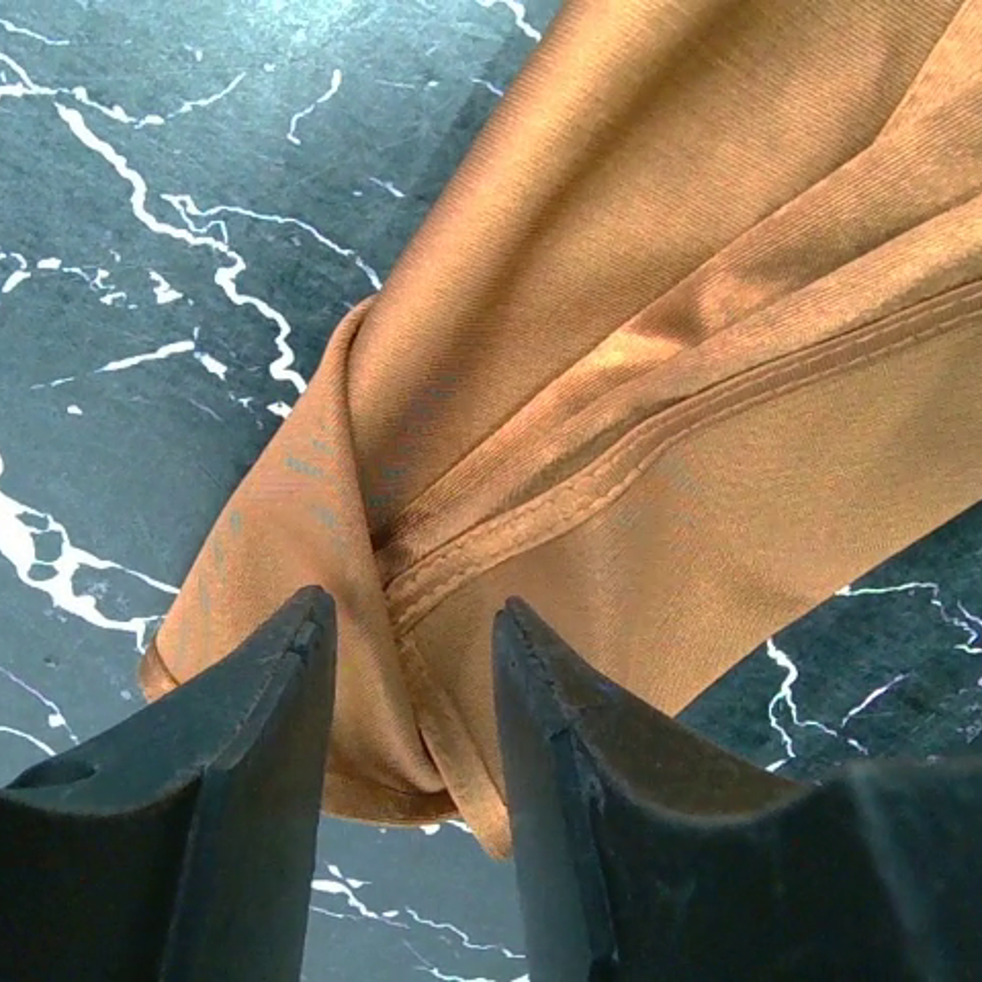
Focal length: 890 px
1. Is the cloth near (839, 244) leftwards compared to the claw? (yes/no)
No
2. Forward gap along the approach axis between gripper tips and the cloth, in centimetres?
Roughly 3.5cm
